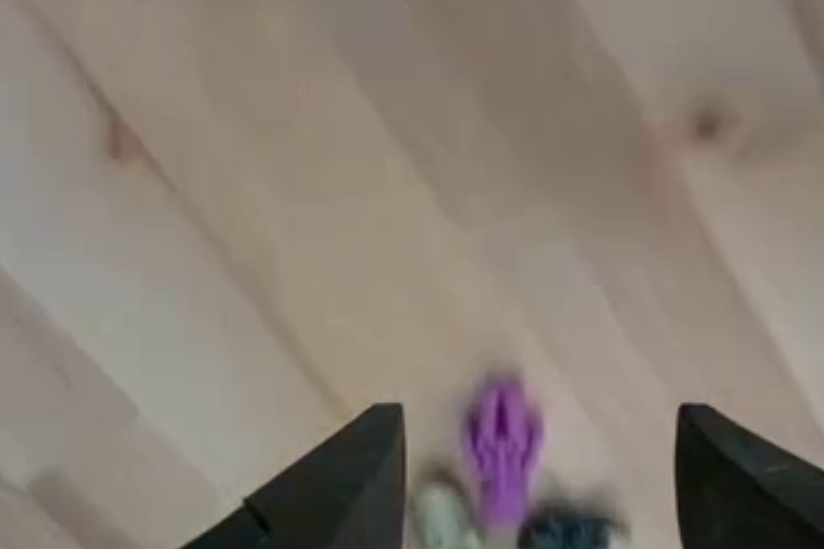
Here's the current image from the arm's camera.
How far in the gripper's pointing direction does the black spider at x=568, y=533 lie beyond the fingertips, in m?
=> 0.064 meters.
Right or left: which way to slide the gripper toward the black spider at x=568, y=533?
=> Right.
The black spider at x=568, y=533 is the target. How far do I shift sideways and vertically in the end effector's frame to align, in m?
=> Right 0.010 meters, then down 0.060 meters.
